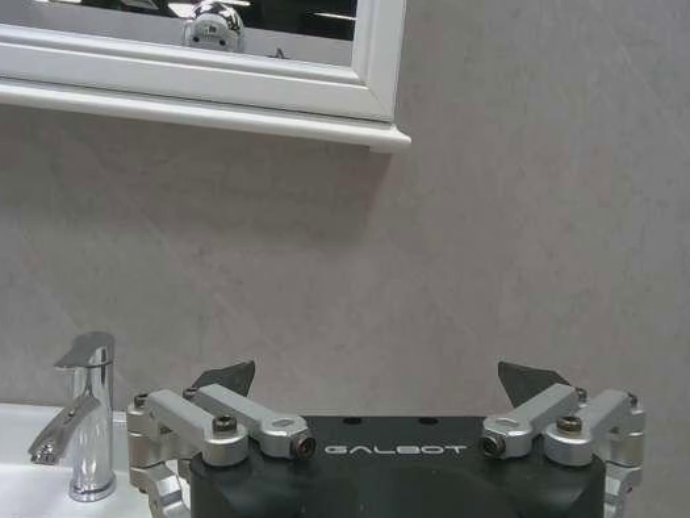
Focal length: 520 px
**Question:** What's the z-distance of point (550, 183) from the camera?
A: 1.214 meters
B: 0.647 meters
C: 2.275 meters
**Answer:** B: 0.647 meters

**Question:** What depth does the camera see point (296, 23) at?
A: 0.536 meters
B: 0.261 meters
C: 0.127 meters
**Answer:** A: 0.536 meters

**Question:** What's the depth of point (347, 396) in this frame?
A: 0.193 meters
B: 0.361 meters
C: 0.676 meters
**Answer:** C: 0.676 meters

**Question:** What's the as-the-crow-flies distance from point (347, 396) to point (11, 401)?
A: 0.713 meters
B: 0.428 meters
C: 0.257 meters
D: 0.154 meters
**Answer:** B: 0.428 meters

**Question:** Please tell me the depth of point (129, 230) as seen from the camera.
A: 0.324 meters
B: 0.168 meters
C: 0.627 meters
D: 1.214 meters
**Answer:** C: 0.627 meters

